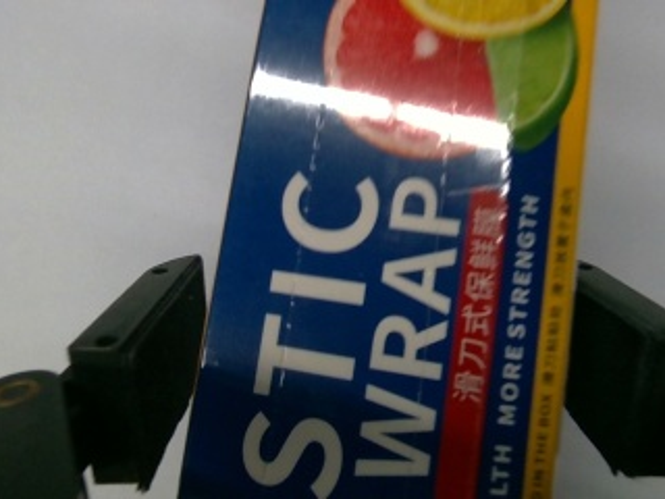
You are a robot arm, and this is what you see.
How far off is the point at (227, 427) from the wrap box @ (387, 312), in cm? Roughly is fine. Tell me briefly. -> The distance of the wrap box @ (387, 312) from the point at (227, 427) is about 3cm.
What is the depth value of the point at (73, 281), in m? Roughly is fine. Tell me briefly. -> Relative to the camera, the point at (73, 281) sits at a depth of 0.13m.
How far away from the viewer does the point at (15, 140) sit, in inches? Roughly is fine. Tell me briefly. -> Along the camera's viewing axis, the point at (15, 140) is 5in out.
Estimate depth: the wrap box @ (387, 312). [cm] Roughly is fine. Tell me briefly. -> The distance between the lens and the wrap box @ (387, 312) is 6cm.
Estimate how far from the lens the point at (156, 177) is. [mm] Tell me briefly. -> The distance between the lens and the point at (156, 177) is 127mm.
